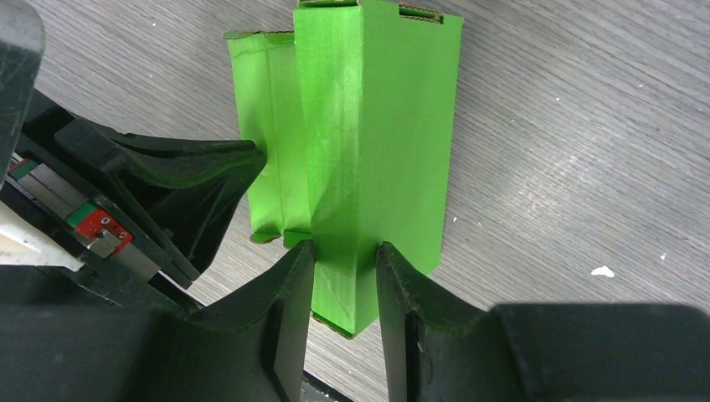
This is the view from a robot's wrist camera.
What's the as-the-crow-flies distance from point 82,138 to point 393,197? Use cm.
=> Close to 11 centimetres.
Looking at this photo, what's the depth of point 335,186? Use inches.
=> It's roughly 5 inches from the lens.
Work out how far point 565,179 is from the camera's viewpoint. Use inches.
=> 7 inches from the camera.
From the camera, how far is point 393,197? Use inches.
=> 6 inches.
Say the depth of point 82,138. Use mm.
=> It's about 105 millimetres away.
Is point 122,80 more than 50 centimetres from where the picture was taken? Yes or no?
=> No.
